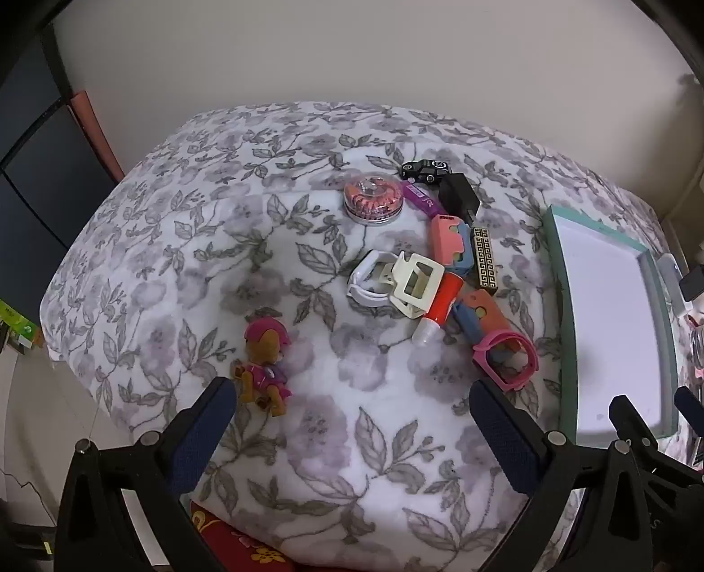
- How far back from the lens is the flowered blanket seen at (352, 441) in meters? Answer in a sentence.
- It's 0.200 m away.
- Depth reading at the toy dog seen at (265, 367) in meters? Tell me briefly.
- Close to 0.211 m.
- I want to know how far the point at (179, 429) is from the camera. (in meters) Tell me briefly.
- Estimated at 0.064 m.
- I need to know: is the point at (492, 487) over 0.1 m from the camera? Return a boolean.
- true
